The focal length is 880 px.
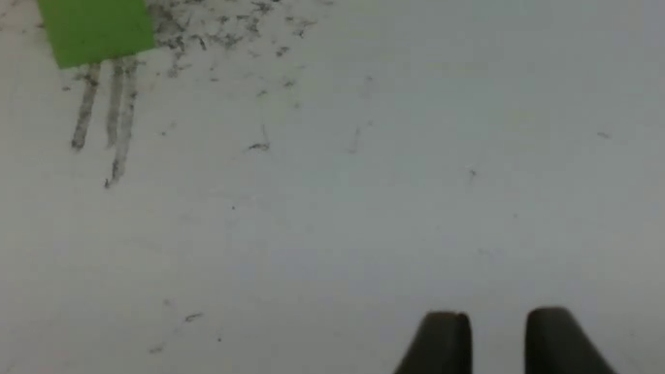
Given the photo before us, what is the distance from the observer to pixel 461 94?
0.319 m

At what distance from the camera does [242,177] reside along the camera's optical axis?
0.970 feet

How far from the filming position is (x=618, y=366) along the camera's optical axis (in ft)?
0.782

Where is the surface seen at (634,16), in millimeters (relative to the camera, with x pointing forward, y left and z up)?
(349, -124, 71)

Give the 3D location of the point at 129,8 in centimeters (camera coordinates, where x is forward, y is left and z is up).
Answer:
(32.8, 7.2, 6.4)

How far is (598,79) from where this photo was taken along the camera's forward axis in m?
0.322

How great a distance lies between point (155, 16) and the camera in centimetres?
35.8

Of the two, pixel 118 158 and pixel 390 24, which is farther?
pixel 390 24

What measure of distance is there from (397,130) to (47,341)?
0.127 metres

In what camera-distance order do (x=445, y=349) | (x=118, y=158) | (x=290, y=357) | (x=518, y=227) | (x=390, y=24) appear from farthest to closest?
(x=390, y=24) → (x=118, y=158) → (x=518, y=227) → (x=290, y=357) → (x=445, y=349)

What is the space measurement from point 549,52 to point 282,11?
10.9 centimetres

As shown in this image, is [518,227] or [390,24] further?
[390,24]

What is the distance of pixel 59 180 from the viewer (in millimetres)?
299

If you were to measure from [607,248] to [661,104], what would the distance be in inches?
2.96

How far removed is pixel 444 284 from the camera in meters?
0.261

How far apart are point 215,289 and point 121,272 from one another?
2.8 centimetres

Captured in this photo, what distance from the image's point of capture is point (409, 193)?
0.287 m

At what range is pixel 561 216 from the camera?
27.7 centimetres

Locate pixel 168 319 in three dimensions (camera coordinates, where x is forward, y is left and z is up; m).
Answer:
(0.259, 0.045, -0.037)

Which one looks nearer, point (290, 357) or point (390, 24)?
point (290, 357)

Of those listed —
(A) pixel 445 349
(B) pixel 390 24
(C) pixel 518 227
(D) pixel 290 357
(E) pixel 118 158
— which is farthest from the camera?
(B) pixel 390 24

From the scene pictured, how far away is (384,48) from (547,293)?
0.417 ft

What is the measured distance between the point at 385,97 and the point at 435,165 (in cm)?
3.9
